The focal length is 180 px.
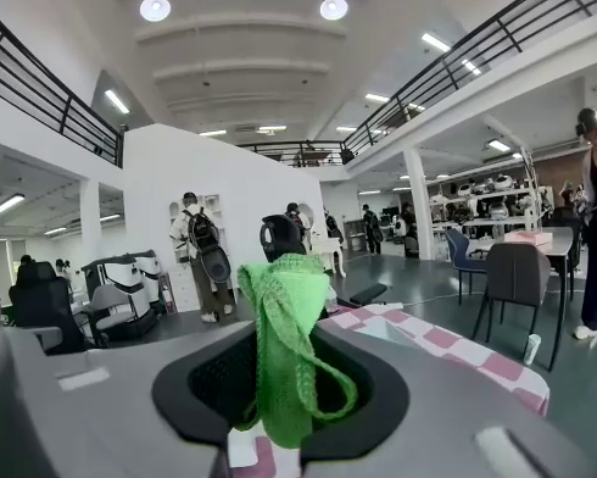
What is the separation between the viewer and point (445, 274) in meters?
2.600

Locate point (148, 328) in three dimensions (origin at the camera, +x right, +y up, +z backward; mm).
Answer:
(-1959, -1200, -1848)

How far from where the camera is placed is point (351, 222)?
6517mm

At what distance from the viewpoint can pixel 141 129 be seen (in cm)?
268.8

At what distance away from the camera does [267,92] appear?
542.4 centimetres

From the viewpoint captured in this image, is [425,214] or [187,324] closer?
[187,324]

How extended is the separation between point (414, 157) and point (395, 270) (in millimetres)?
2324

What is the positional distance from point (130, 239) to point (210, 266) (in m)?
2.035

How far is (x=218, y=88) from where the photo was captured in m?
4.713

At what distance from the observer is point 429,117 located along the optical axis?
2.557 metres

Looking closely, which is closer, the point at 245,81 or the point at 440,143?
the point at 440,143

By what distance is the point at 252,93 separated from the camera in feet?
17.504

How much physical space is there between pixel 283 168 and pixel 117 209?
4.835 m

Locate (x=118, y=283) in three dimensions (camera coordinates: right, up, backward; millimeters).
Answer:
(-2185, -562, -1644)

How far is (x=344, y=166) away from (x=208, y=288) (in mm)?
5173

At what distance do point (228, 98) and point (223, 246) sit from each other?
18.638ft

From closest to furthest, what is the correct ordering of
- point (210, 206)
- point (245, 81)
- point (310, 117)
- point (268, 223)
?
point (268, 223) < point (210, 206) < point (245, 81) < point (310, 117)

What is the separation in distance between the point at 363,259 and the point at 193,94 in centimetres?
752.9

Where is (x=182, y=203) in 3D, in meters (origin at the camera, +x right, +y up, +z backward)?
(-2.038, 0.631, -2.848)

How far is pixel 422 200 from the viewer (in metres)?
3.286

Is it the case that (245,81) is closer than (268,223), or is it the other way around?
(268,223)

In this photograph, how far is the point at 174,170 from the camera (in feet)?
9.459

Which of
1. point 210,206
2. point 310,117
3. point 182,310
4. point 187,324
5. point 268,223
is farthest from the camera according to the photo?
point 310,117
